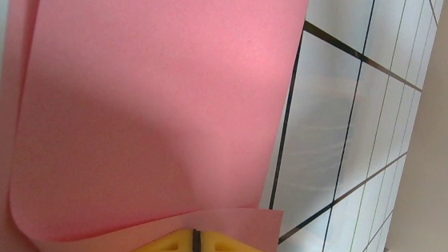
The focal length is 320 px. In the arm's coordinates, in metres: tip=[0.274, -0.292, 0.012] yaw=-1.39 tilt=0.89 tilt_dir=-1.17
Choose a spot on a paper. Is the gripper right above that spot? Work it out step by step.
Paper: at (162, 82)
Spot straight below the gripper: (184, 240)
Gap right in the picture ≈ -0.008 m
Gap up in the picture ≈ 0.049 m
Picture right, in the arm's axes = (cos(yaw), sin(yaw)) = (cos(-1.39), sin(-1.39)) = (0.180, -0.984)
Picture up, in the arm's axes = (-sin(yaw), cos(yaw)) = (0.984, 0.180)
Move = gap right * picture right + gap up * picture up = -0.008 * (0.180, -0.984) + 0.049 * (0.984, 0.180) = (0.047, 0.017) m
Goal = tip + move = (0.274, -0.292) + (0.047, 0.017) = (0.321, -0.275) m
Length of the move = sqrt(0.047^2 + 0.017^2) = 0.050 m
Lined up (within 0.02 m)? 0.050 >= 0.02, so no
